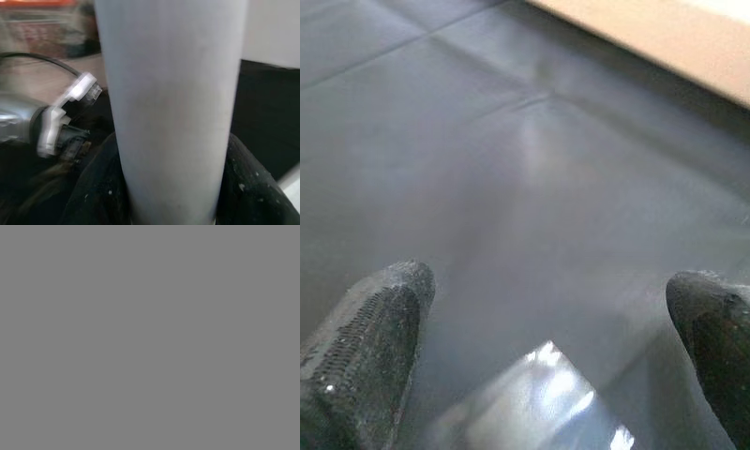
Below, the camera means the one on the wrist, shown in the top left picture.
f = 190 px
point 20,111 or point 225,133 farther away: Point 20,111.
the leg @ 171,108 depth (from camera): 51 millimeters.
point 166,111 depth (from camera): 51 millimeters.
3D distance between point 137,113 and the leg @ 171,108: 10 millimeters.
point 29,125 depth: 242 millimeters.
